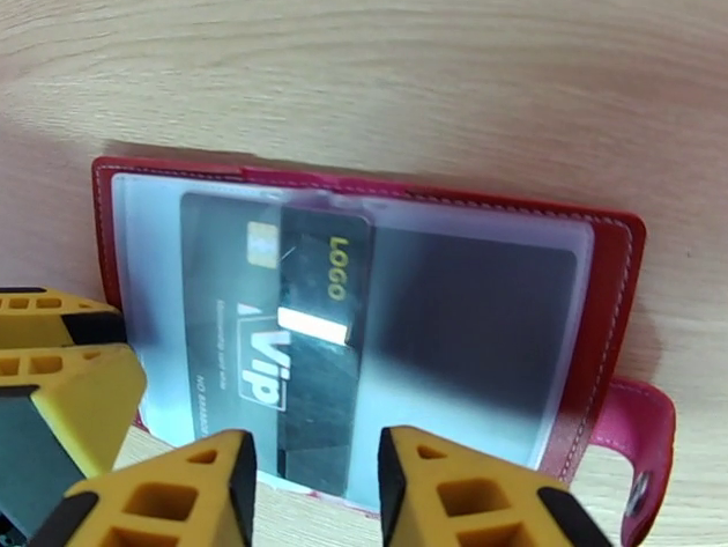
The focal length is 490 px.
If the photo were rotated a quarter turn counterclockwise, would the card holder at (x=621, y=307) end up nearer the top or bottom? top
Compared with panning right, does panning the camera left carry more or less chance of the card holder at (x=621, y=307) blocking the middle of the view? less
